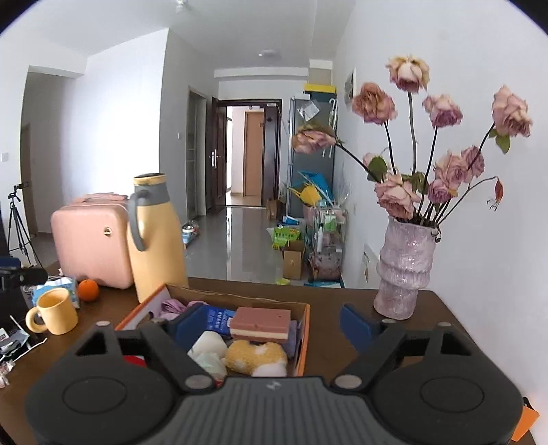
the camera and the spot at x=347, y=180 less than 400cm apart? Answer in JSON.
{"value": true}
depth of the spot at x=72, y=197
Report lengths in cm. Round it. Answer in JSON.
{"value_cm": 269}
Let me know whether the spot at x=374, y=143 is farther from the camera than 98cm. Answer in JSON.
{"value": true}
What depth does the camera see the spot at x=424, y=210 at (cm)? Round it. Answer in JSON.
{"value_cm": 45}
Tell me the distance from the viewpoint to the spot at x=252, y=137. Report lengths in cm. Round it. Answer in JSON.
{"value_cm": 470}
